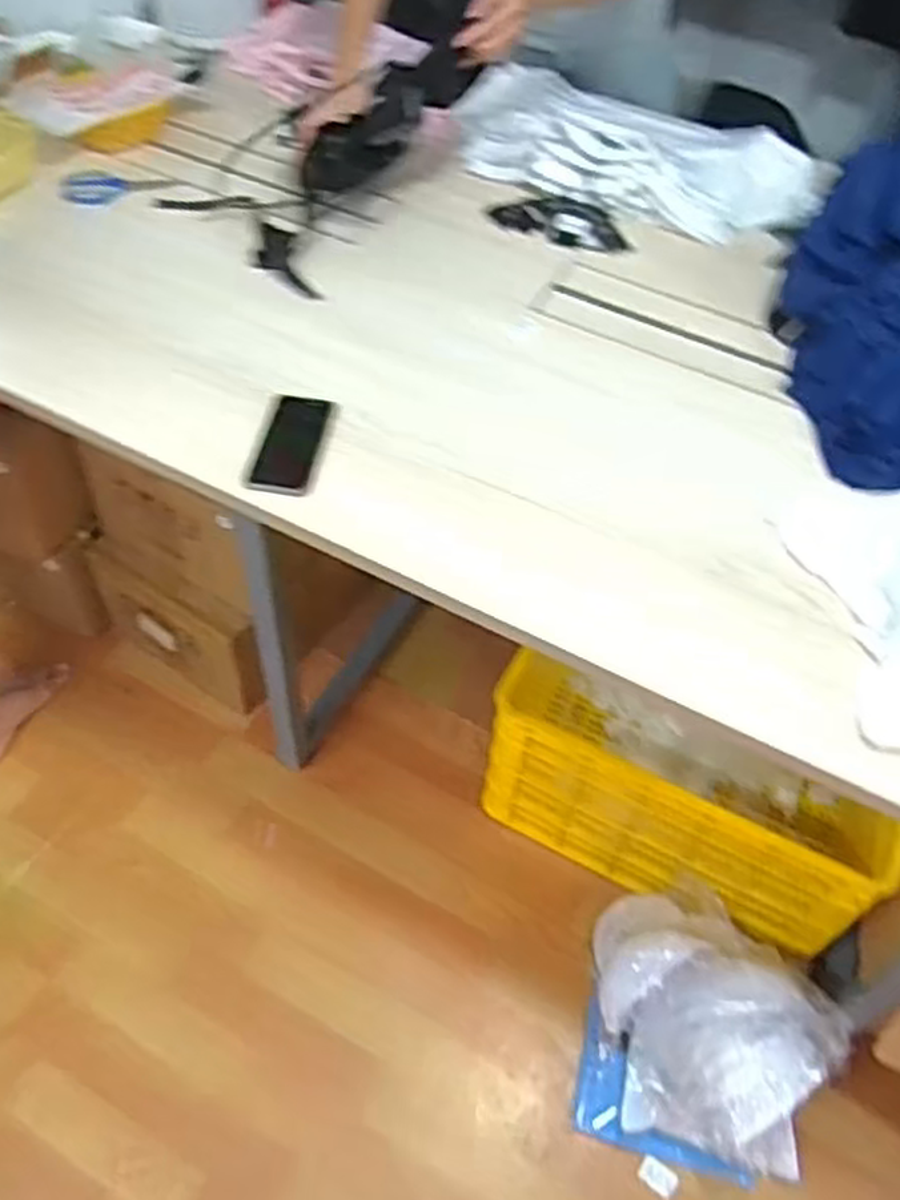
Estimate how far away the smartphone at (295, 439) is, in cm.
120.0
